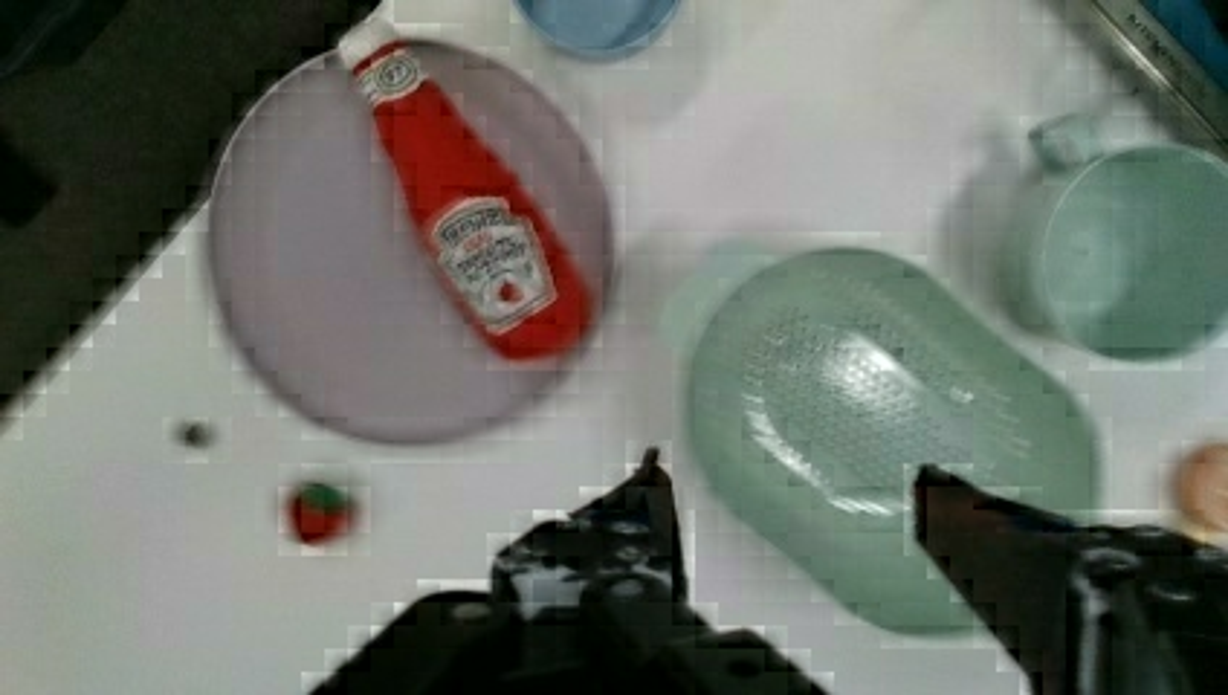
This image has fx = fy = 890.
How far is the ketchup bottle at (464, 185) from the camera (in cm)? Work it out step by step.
Actual size ≈ 6.2 cm
Edges: (413, 218), (502, 163)
Size in pixels = √((502 - 413)² + (218 - 163)²) = 105 px
Distance = focal length · actual size / size in pixels = 890 · 6.2 / 105 = 52.6 cm
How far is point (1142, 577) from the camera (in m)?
0.12
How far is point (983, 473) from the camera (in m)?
0.55
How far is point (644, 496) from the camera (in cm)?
14.1
